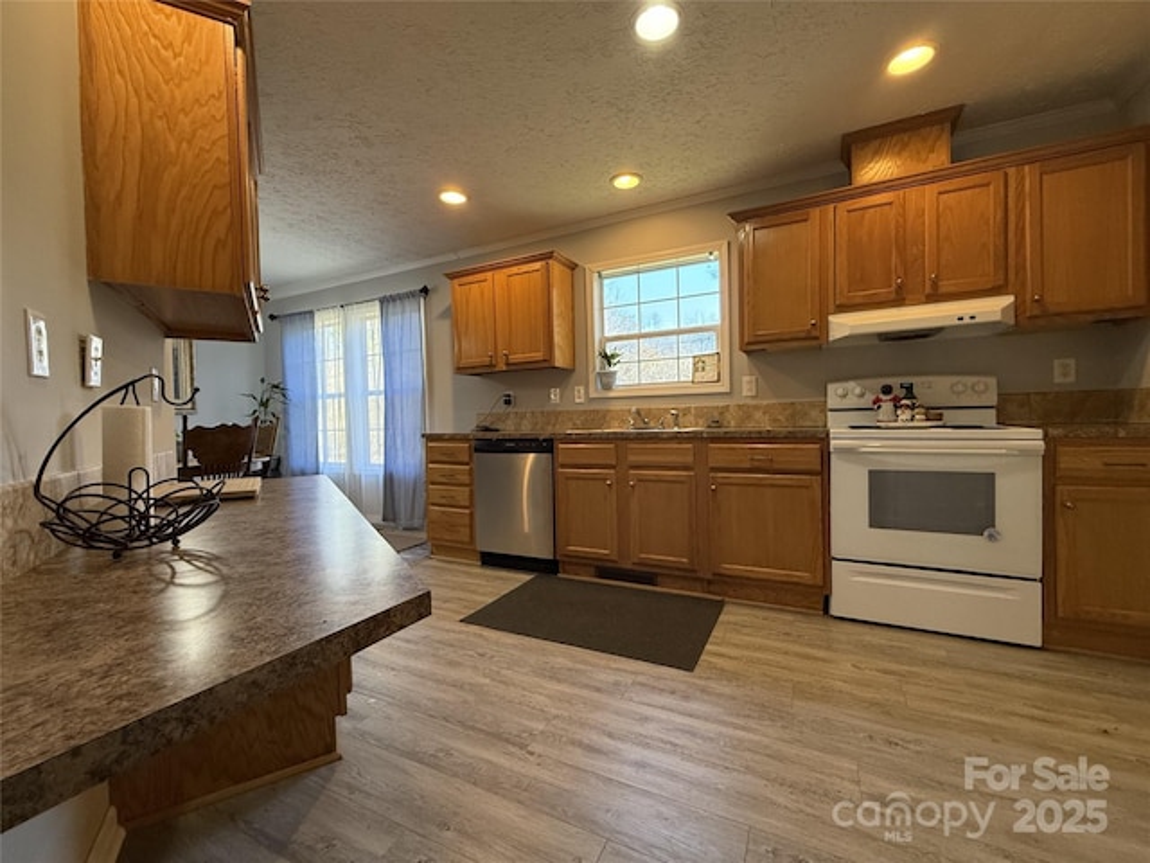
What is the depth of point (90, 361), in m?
1.047
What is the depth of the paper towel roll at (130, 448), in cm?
98.0
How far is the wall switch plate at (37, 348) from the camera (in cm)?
81.9
